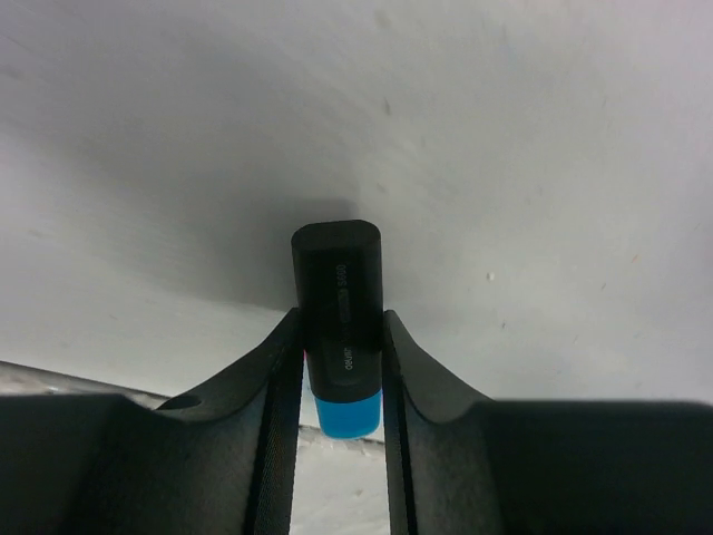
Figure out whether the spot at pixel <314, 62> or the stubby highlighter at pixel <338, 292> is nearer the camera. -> The spot at pixel <314, 62> is closest.
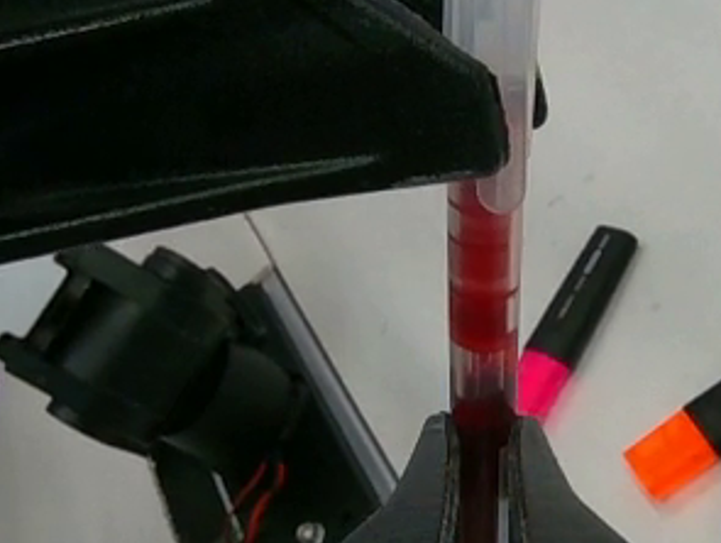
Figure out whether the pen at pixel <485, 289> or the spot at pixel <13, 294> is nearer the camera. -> The pen at pixel <485, 289> is closest.
